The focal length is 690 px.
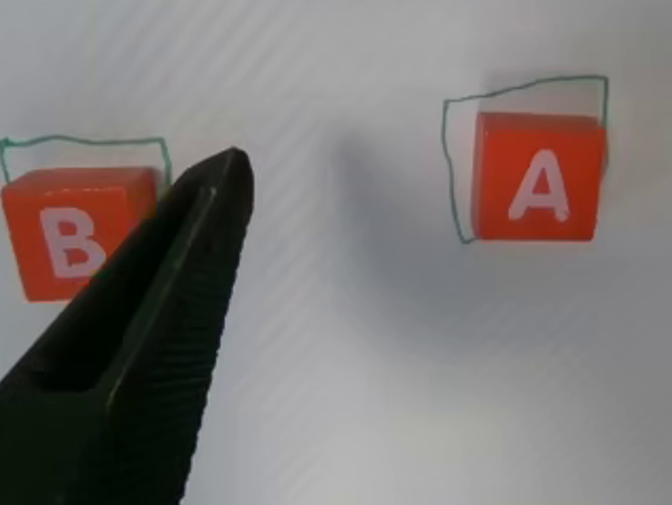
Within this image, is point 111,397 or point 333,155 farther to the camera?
point 333,155

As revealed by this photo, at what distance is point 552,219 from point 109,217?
0.346 ft

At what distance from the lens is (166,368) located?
0.090 metres

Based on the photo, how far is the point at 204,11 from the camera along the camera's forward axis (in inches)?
6.46

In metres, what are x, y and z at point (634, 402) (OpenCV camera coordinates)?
(0.091, 0.046, 0.199)

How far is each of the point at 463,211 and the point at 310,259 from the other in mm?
43

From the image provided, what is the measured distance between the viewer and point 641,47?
0.520 feet

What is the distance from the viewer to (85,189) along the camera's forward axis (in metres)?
0.168

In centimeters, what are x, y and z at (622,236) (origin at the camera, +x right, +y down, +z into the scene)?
(7.8, -0.4, 17.8)

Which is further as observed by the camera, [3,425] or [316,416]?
[316,416]

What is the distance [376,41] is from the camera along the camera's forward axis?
0.536 feet

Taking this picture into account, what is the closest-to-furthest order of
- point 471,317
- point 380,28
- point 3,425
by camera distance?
point 3,425
point 380,28
point 471,317

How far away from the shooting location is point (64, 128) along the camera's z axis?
17.8cm

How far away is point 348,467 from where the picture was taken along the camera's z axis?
0.214 meters

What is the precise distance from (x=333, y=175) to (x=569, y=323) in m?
0.079

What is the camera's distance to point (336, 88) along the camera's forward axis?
0.169m

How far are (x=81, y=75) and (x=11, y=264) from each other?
55 mm

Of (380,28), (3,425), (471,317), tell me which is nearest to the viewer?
(3,425)

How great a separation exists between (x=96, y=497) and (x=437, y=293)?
12.7cm

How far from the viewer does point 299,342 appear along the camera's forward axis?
0.649 feet

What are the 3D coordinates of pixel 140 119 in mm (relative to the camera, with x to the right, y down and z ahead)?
(-47, -33, 176)

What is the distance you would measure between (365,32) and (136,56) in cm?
5.5
